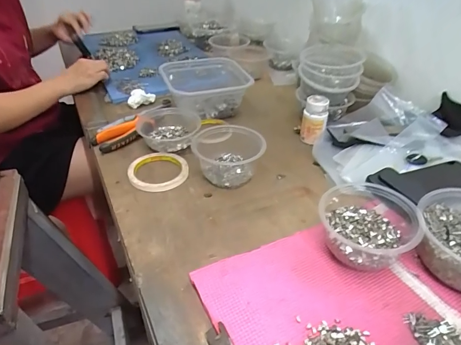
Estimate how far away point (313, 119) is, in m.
0.630
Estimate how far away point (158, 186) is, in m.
0.576
